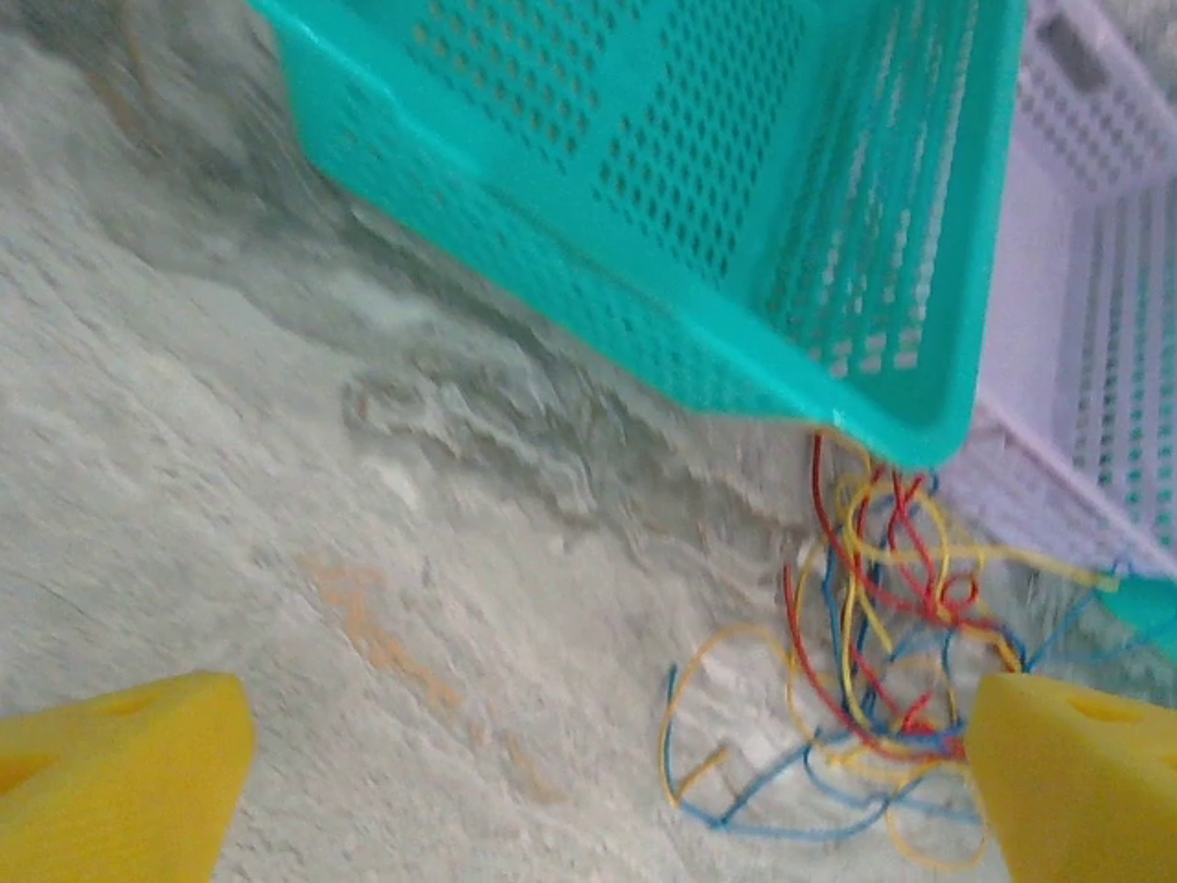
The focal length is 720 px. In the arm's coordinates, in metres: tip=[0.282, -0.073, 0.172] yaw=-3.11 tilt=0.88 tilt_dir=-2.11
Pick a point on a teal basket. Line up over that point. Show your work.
Teal basket: pixel (742, 192)
Spot straight below the gripper: (330, 668)
Offset right in the picture ≈ 0.174 m
Offset up in the picture ≈ 0.222 m
Picture right, in the arm's axes = (cos(yaw), sin(yaw)) = (cos(-3.11), sin(-3.11)) = (-1.000, -0.032)
Picture up, in the arm's axes = (-sin(yaw), cos(yaw)) = (0.032, -1.000)
Move = offset right × picture right + offset up × picture up = 0.174 × (-1.000, -0.032) + 0.222 × (0.032, -1.000) = (-0.167, -0.228) m
New position = tip + move = (0.282, -0.073) + (-0.167, -0.228) = (0.115, -0.301) m
Distance to move = √((-0.167)² + (-0.228)²) = 0.283 m
Lined up before the move (within 0.02 m)? 0.283 ≥ 0.02, so no
